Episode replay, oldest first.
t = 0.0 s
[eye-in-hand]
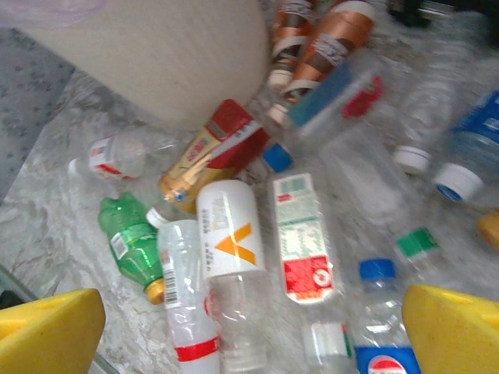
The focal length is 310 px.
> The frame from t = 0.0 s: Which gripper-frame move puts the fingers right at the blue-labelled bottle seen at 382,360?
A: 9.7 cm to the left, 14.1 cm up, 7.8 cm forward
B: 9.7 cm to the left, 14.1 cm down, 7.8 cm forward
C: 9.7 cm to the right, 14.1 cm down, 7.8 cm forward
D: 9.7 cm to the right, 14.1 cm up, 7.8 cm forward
C
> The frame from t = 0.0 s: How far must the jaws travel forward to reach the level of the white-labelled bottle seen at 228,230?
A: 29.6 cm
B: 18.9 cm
B
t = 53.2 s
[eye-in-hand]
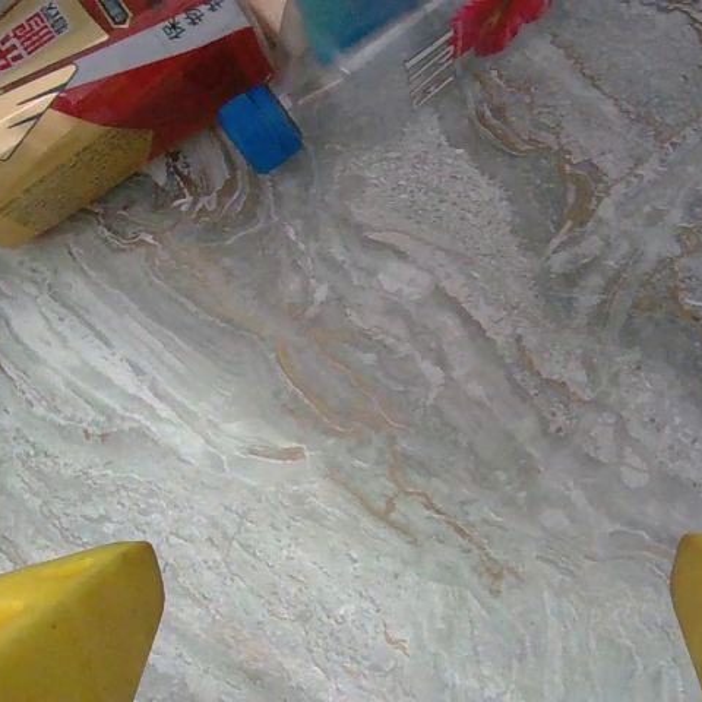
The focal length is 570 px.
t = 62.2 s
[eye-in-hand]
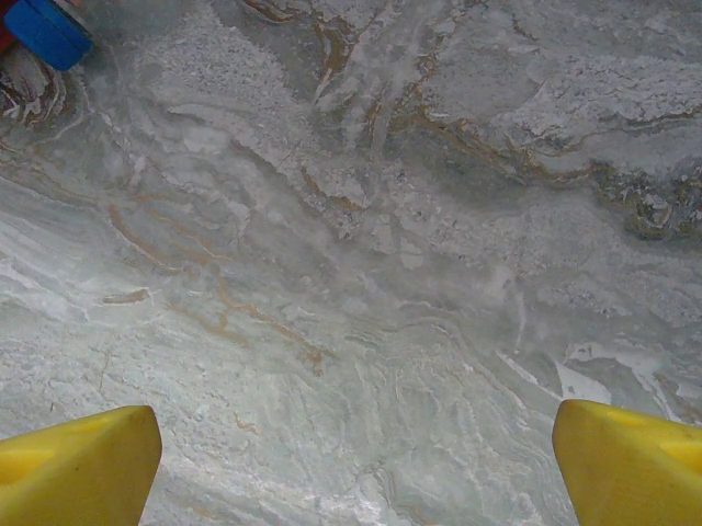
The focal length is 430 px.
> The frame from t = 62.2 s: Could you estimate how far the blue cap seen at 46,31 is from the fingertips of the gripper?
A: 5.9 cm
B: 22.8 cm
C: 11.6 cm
B
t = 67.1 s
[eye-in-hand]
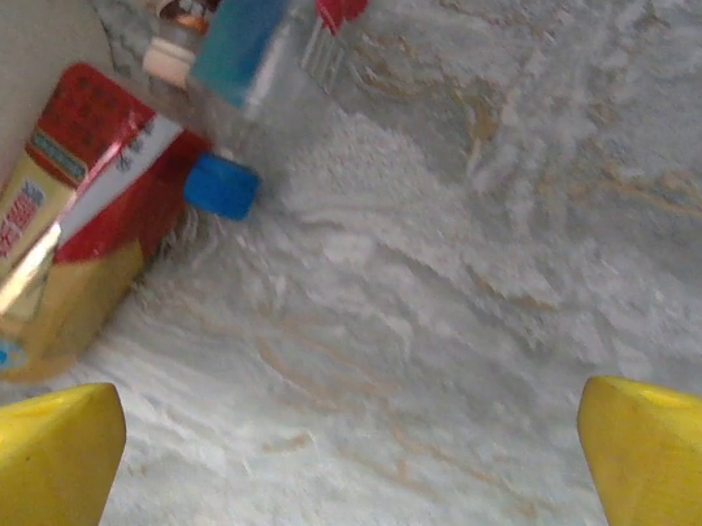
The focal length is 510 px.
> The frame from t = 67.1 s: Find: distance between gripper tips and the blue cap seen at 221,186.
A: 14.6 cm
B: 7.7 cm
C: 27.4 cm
A
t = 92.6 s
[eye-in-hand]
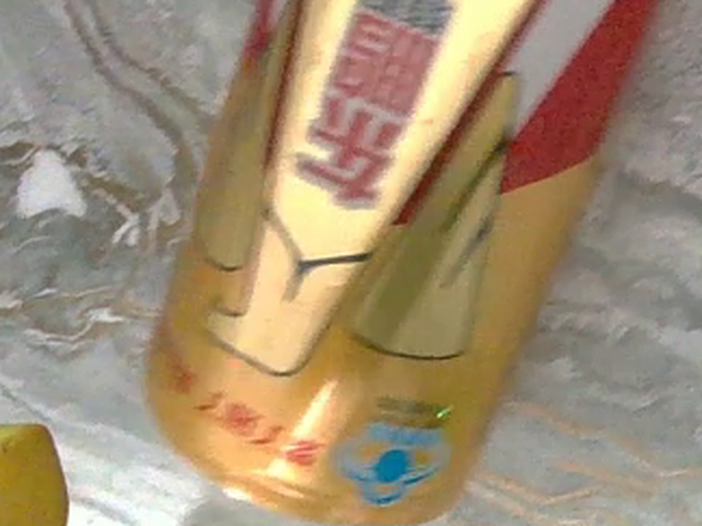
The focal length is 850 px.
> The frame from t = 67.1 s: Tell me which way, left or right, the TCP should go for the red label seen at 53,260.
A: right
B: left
B
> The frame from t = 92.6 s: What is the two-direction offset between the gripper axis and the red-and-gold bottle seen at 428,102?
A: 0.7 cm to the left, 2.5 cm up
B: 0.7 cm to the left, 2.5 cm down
A
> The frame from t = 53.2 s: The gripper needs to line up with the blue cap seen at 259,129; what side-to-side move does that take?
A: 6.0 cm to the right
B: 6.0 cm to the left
B
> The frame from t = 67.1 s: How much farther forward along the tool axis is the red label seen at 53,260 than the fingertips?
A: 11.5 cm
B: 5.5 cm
A
